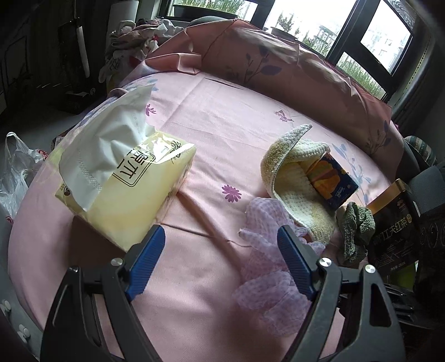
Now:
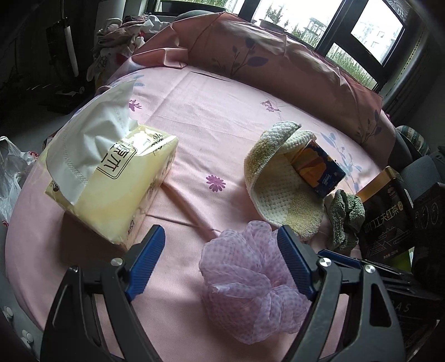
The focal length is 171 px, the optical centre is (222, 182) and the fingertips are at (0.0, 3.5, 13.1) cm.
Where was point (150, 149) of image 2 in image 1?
[167, 156]
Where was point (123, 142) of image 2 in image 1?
[141, 148]
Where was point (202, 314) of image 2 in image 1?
[213, 324]
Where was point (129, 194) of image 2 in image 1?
[146, 203]
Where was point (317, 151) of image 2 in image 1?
[331, 163]
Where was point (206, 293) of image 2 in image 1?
[219, 304]
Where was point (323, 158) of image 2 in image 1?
[337, 170]
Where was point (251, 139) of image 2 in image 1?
[265, 149]
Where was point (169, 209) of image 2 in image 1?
[185, 219]
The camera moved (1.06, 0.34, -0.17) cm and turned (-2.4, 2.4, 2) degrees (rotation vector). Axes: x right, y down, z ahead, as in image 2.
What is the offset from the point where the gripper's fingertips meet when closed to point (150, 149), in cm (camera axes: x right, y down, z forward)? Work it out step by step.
Same point in image 1: (167, 156)
Lens distortion: small
Without the rotation = (167, 156) rotated by (2.4, -2.4, -2) degrees = (158, 150)
Shift in x = 158 − 150 = 8 px, too small to triangulate
Estimated depth ≈ 14.1 cm
Right of the camera ≈ -6.5 cm
Down from the camera ≈ -3.0 cm
From the fingertips = (right, down, depth) − fingertips = (-6.5, -3.0, 14.1) − (0.0, 3.5, 13.1) = (-6.5, -6.5, 1.0) cm
Is that point where the fingertips would close? no
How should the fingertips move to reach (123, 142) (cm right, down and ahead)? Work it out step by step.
Same point in image 1: (141, 148)
Lens distortion: too large to triangulate
Estimated depth ≈ 12.8 cm
Right of the camera ≈ -8.6 cm
Down from the camera ≈ -3.5 cm
From the fingertips = (right, down, depth) − fingertips = (-8.6, -3.5, 12.8) − (0.0, 3.5, 13.1) = (-8.6, -7.0, -0.3) cm
Is that point where the fingertips would close? no
